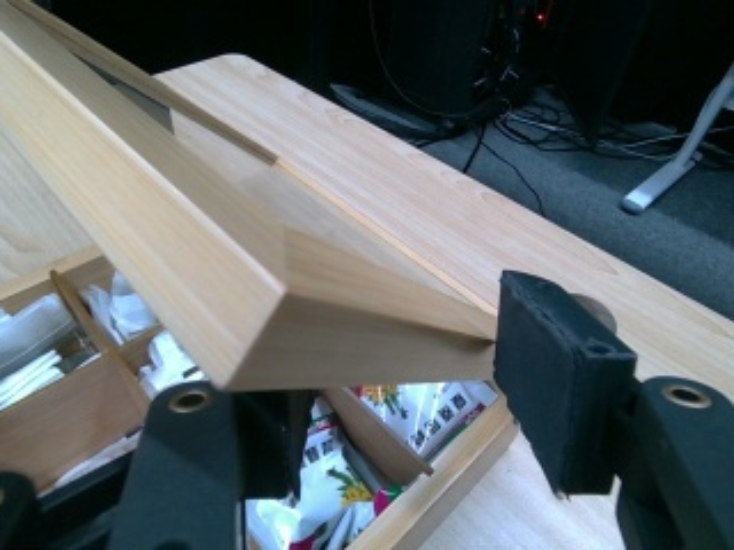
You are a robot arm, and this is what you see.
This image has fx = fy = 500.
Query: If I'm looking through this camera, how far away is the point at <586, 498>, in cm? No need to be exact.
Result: roughly 28 centimetres
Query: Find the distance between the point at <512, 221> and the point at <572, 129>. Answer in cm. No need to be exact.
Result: roughly 169 centimetres
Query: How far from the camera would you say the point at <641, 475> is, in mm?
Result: roughly 66 millimetres
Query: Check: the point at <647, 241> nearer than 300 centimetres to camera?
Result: yep
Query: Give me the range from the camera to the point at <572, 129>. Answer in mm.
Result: roughly 1915 millimetres
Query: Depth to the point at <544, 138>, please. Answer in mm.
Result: roughly 1885 millimetres
